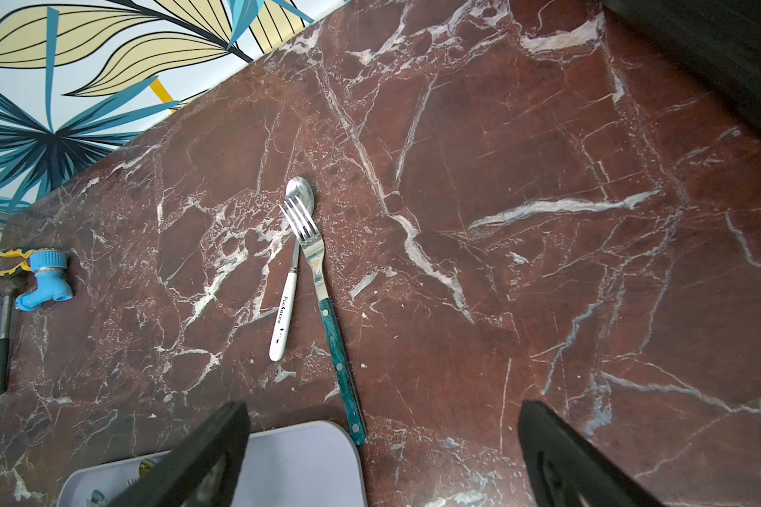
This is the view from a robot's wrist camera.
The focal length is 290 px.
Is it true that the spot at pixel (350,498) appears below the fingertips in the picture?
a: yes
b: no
a: yes

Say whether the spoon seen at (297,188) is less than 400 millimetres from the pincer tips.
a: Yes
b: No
a: Yes

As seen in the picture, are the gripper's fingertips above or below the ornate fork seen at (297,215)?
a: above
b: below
b: below

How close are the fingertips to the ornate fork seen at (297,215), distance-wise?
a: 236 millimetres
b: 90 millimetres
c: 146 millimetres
a: 236 millimetres

